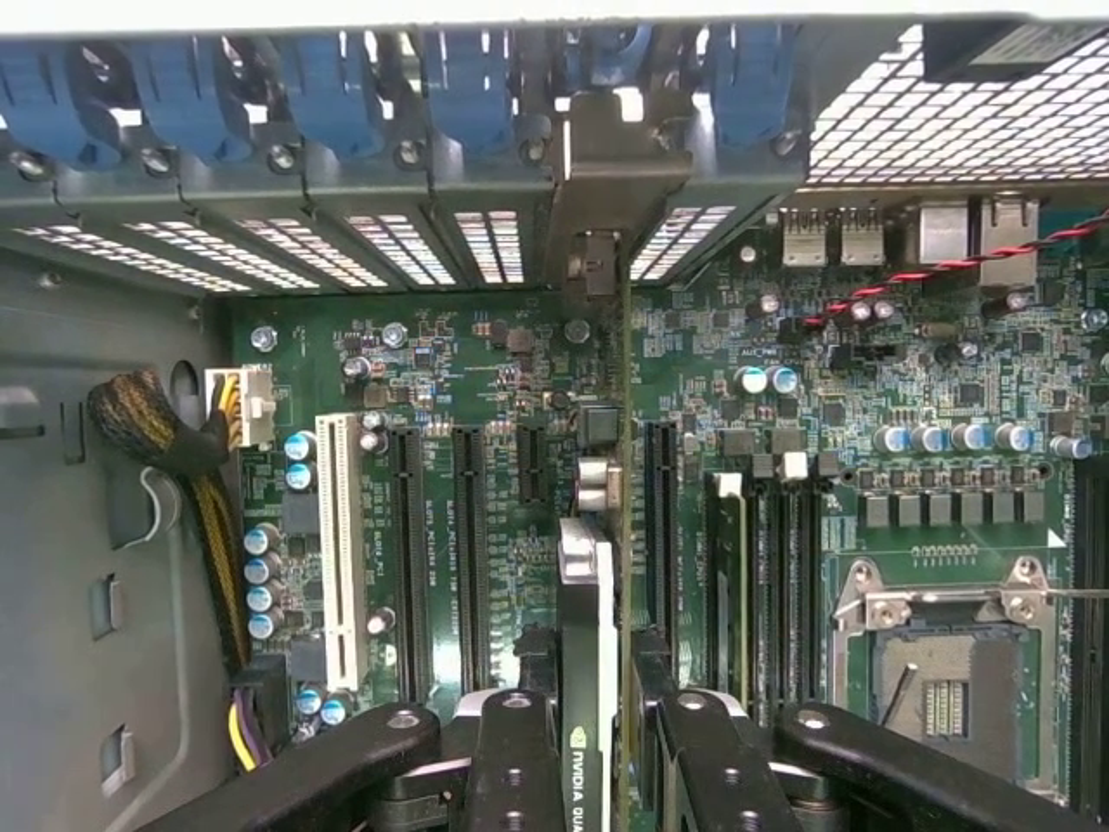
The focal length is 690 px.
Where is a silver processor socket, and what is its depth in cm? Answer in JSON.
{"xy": [945, 668], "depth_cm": 22.7}
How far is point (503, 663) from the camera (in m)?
0.225
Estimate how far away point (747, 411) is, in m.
0.223
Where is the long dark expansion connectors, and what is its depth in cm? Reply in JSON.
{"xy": [470, 539], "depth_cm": 22.2}
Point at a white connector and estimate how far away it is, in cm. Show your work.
Location: (338, 546)
Edge pixels: (338, 413), (345, 688)
Size in pixels = √((345 − 338)² + (688 − 413)²) = 275 px
Physical size ≈ 8.6 cm
Distance from the camera = focal length × physical size / size in pixels = 690 × 8.6 / 275 = 21.6 cm
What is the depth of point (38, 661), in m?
0.142
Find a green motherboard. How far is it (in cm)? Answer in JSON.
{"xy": [867, 434], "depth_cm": 22.4}
